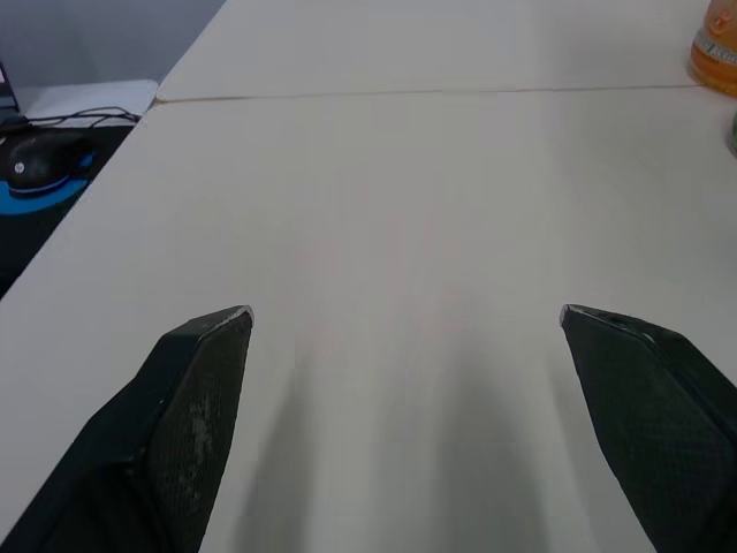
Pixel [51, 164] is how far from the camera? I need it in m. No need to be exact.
0.49 m
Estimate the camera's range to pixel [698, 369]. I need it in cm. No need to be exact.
7 cm
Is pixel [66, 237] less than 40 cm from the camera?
yes
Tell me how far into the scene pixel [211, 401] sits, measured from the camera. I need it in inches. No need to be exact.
3 in
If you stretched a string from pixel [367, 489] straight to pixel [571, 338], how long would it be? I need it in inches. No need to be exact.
3 in
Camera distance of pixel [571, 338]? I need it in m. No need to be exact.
0.10 m
